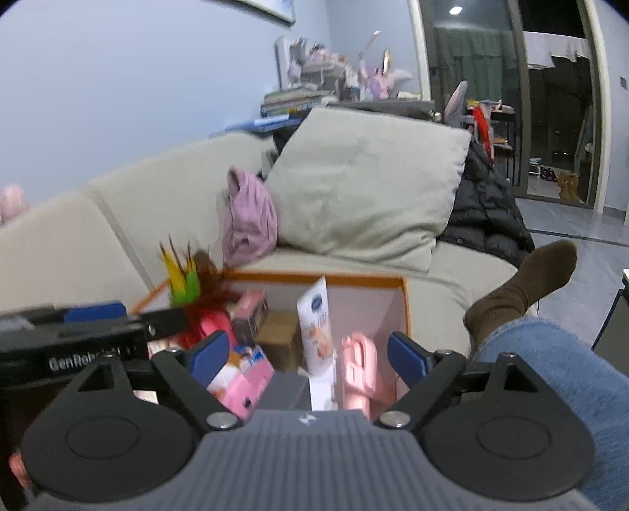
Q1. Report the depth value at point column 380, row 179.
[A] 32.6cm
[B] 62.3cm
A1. [B] 62.3cm

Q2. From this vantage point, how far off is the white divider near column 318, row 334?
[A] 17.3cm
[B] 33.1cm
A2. [B] 33.1cm

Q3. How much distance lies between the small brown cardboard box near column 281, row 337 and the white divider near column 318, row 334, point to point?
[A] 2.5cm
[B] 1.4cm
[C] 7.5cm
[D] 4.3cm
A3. [D] 4.3cm

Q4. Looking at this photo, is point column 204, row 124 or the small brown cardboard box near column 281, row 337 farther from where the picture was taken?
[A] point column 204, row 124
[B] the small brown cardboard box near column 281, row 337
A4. [A] point column 204, row 124

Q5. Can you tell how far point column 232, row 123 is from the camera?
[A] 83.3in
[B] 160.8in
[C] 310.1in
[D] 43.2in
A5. [D] 43.2in

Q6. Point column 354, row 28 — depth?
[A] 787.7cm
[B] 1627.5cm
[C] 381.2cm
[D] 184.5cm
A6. [D] 184.5cm

